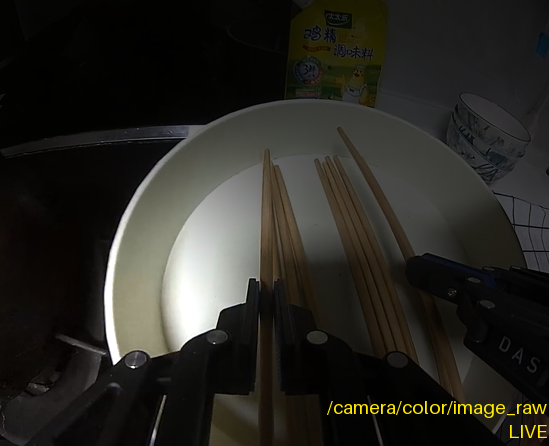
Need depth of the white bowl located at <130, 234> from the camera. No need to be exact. 0.13m
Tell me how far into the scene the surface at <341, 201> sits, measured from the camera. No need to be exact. 0.21m
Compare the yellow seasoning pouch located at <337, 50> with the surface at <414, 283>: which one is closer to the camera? the surface at <414, 283>
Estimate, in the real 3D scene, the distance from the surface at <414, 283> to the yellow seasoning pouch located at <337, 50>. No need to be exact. 0.27m
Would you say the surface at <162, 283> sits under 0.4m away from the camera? yes
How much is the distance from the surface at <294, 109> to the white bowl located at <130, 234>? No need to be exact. 0.16m
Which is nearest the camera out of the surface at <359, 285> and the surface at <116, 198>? the surface at <359, 285>
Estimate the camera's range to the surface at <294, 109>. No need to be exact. 0.21m
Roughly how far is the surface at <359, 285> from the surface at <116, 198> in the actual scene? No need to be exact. 0.24m
